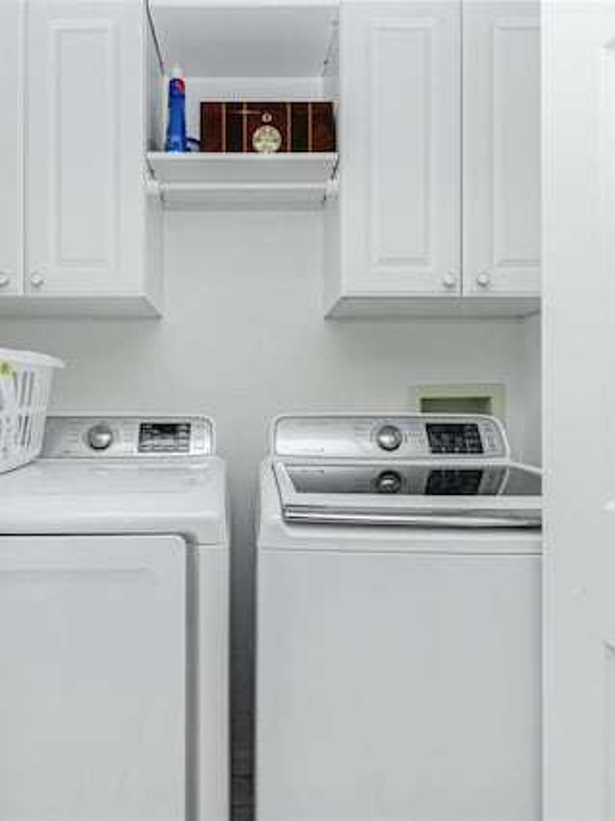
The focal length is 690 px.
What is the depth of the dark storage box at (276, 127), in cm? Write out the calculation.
Opposite edges: (199, 127), (336, 127)
Actual span ≈ 36.9 cm
Apparent span = 336 - 199 = 137 px
Depth = focal length * actual span / apparent span = 690 * 36.9 / 137 = 185.8 cm
